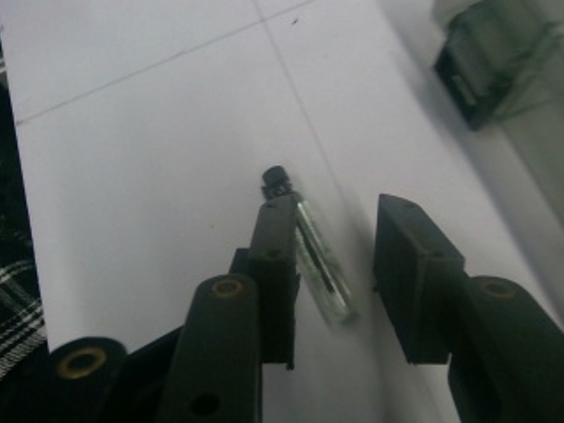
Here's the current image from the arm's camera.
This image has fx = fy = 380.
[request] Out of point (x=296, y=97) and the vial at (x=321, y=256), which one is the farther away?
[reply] point (x=296, y=97)
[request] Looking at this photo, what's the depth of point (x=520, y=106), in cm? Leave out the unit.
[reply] 11.8
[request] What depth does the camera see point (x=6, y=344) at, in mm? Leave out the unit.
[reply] 163
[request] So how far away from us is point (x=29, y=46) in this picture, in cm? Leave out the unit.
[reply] 16.6
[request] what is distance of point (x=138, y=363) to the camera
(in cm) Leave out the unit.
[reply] 6.4
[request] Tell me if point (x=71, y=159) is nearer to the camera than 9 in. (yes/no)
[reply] yes
